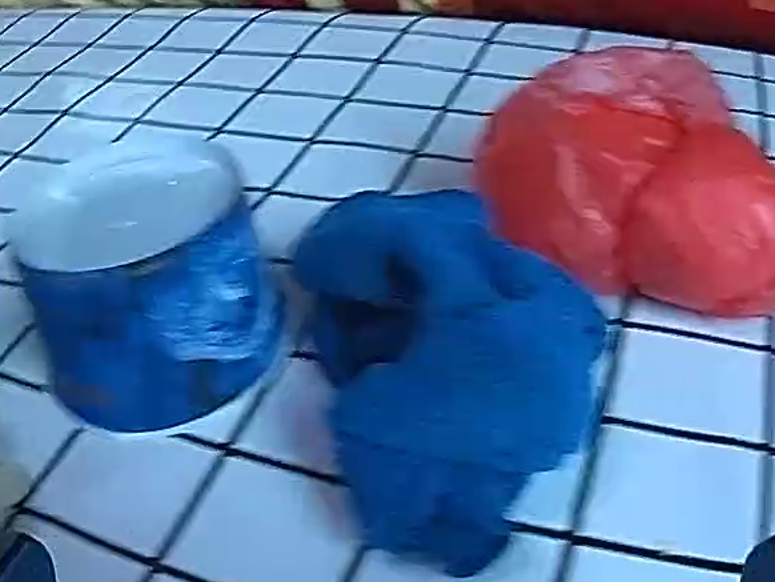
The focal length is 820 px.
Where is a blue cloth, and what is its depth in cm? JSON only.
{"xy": [457, 349], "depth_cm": 16.7}
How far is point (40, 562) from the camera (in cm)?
10.2
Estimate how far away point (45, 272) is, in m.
0.191
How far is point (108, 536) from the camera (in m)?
0.189
